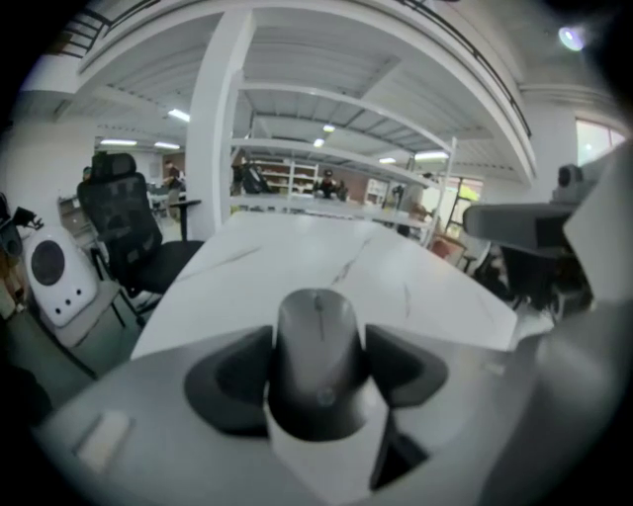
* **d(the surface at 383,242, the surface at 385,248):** 5.0 centimetres
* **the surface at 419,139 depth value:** 106.9 centimetres
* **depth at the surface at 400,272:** 30.0 centimetres
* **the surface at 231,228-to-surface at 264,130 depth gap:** 285.5 centimetres
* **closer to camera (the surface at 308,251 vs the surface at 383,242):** the surface at 308,251
